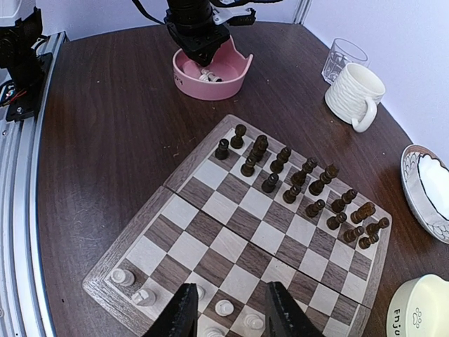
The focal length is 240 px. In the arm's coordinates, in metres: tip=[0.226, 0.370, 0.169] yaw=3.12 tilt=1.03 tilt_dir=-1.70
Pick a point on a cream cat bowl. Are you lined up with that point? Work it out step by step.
Cream cat bowl: at (409, 305)
Going straight down, the gripper lands at: (208, 303)
Gap right in the picture ≈ 0.252 m
Gap up in the picture ≈ -0.038 m
Picture right, in the arm's axes = (cos(yaw), sin(yaw)) = (cos(3.12), sin(3.12)) = (-1.000, 0.022)
Picture up, in the arm's axes = (-sin(yaw), cos(yaw)) = (-0.022, -1.000)
Move = gap right × picture right + gap up × picture up = 0.252 × (-1.000, 0.022) + (-0.038) × (-0.022, -1.000) = (-0.251, 0.044) m
Target = tip + move = (0.226, 0.370) + (-0.251, 0.044) = (-0.025, 0.414) m
Distance to move = √((-0.251)² + 0.044²) = 0.255 m
Lined up (within 0.02 m)? 0.255 ≥ 0.02, so no
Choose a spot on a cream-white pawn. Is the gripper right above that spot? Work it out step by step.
Cream-white pawn: at (123, 277)
Going straight down, the gripper lands at: (208, 303)
Gap right in the picture ≈ -0.079 m
Gap up in the picture ≈ 0.017 m
Picture right, in the arm's axes = (cos(yaw), sin(yaw)) = (cos(3.12), sin(3.12)) = (-1.000, 0.022)
Picture up, in the arm's axes = (-sin(yaw), cos(yaw)) = (-0.022, -1.000)
Move = gap right × picture right + gap up × picture up = -0.079 × (-1.000, 0.022) + 0.017 × (-0.022, -1.000) = (0.079, -0.019) m
Target = tip + move = (0.226, 0.370) + (0.079, -0.019) = (0.305, 0.351) m
Distance to move = √(0.079² + (-0.019)²) = 0.081 m
Lined up (within 0.02 m)? 0.081 ≥ 0.02, so no
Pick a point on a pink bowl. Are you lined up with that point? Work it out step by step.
Pink bowl: at (229, 66)
Going straight down, the gripper lands at: (208, 303)
Gap right in the picture ≈ 0.026 m
Gap up in the picture ≈ 0.387 m
Picture right, in the arm's axes = (cos(yaw), sin(yaw)) = (cos(3.12), sin(3.12)) = (-1.000, 0.022)
Picture up, in the arm's axes = (-sin(yaw), cos(yaw)) = (-0.022, -1.000)
Move = gap right × picture right + gap up × picture up = 0.026 × (-1.000, 0.022) + 0.387 × (-0.022, -1.000) = (-0.035, -0.386) m
Target = tip + move = (0.226, 0.370) + (-0.035, -0.386) = (0.191, -0.016) m
Distance to move = √((-0.035)² + (-0.386)²) = 0.388 m
Lined up (within 0.02 m)? 0.388 ≥ 0.02, so no
